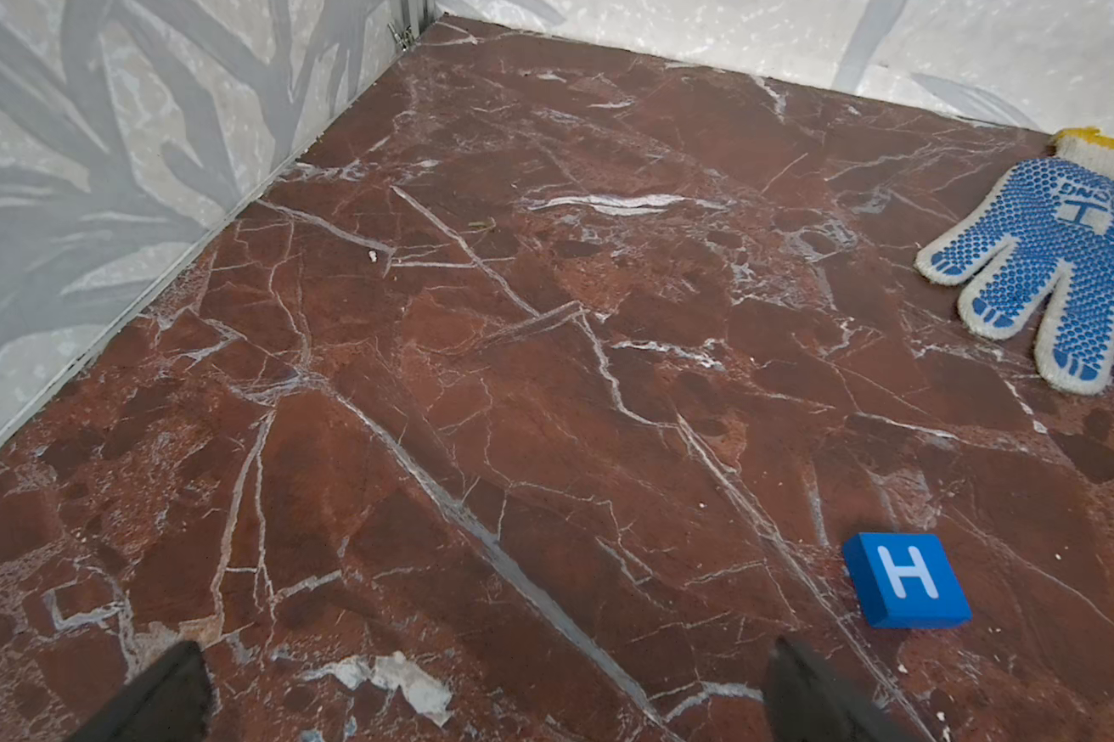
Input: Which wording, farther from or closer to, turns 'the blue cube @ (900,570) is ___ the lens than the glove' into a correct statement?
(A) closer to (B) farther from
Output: A
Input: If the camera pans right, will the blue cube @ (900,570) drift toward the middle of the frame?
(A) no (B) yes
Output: B
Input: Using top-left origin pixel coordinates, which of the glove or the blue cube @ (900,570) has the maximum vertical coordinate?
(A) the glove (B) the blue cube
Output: B
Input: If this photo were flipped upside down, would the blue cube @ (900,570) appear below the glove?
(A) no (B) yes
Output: A
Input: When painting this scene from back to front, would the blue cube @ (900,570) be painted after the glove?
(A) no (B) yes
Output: B
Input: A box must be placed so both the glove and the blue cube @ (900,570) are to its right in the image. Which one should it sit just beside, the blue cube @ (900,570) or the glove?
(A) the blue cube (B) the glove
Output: A
